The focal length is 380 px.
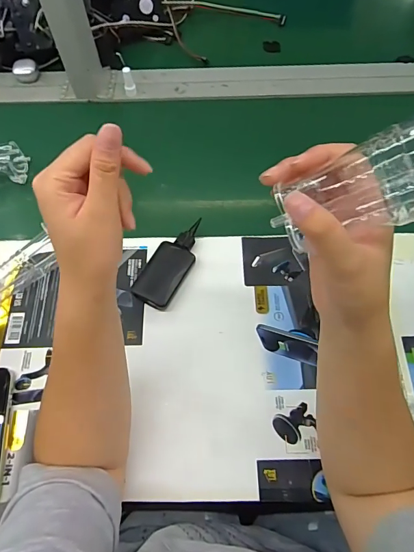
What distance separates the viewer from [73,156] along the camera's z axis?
0.824ft

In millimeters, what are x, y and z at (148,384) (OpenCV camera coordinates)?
(-75, 138, 489)

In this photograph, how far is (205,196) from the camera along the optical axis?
2.746ft

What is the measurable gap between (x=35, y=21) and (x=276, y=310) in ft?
2.22

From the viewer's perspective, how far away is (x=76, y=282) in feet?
0.90

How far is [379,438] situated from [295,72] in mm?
669

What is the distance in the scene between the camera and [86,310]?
0.933ft

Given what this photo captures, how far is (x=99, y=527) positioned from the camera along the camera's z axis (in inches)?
12.35

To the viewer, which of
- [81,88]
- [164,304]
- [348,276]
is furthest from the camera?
[81,88]

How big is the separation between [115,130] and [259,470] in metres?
0.38

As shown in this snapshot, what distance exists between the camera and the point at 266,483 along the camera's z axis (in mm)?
425

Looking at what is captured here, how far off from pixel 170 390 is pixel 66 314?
0.779 feet

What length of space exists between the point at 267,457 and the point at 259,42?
78.9cm

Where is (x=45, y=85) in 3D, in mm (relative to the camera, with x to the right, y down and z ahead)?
(-311, -367, 733)

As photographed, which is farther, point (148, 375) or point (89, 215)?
point (148, 375)

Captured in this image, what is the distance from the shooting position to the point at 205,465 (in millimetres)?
449

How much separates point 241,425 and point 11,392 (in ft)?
0.93

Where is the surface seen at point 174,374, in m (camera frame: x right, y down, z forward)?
(-0.042, 0.127, 0.494)

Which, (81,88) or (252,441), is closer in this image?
(252,441)

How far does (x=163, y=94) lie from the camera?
730 mm

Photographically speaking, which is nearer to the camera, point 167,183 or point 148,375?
point 148,375

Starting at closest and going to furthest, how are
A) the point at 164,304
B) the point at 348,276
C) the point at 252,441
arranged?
the point at 348,276, the point at 252,441, the point at 164,304

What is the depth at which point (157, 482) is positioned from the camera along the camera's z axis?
1.460ft
